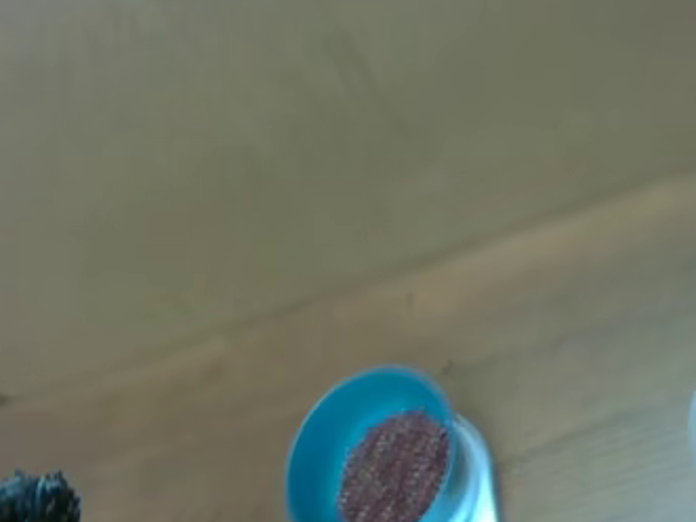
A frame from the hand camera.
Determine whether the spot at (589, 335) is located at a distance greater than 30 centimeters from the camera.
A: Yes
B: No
A
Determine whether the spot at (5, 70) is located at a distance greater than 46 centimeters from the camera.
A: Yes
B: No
A
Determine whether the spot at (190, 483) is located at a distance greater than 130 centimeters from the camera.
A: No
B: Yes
A
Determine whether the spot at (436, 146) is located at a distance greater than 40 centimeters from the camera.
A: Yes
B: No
A
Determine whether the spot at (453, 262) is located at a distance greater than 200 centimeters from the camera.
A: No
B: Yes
A
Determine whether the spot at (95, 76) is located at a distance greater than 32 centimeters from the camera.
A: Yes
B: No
A
